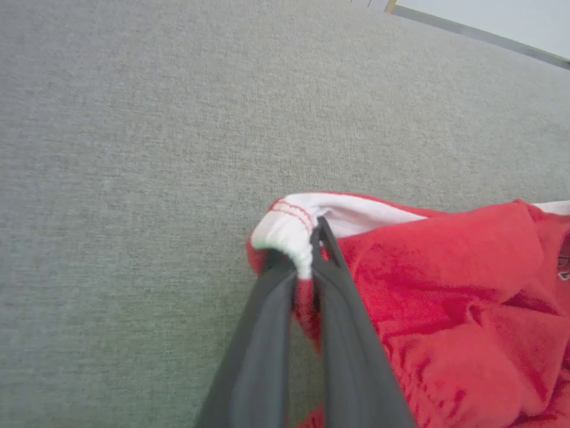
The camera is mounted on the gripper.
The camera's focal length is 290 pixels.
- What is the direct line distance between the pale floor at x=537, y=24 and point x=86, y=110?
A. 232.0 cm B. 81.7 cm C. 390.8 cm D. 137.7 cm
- D
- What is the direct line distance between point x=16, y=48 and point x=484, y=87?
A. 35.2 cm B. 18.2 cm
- A
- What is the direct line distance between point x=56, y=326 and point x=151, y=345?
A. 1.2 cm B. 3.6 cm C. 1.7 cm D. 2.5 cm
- B
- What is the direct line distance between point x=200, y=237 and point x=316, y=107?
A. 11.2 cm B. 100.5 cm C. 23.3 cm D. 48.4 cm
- A
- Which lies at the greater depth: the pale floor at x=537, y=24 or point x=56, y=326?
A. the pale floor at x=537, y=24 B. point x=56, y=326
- A
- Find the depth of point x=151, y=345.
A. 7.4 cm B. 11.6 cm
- B
